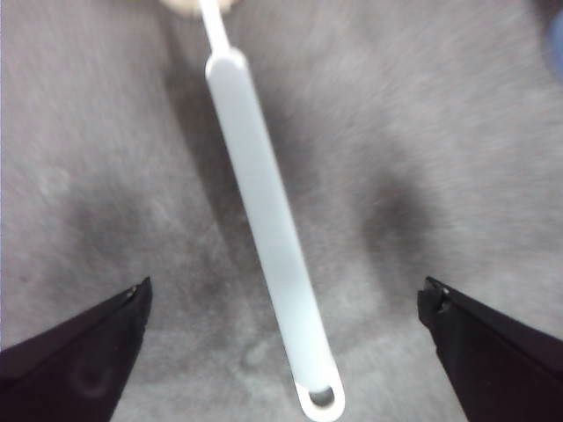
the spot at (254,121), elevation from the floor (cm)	2.4
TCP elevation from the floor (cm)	5.4
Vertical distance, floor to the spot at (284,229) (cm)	1.8
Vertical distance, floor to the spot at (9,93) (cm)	0.0
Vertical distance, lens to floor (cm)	18.9
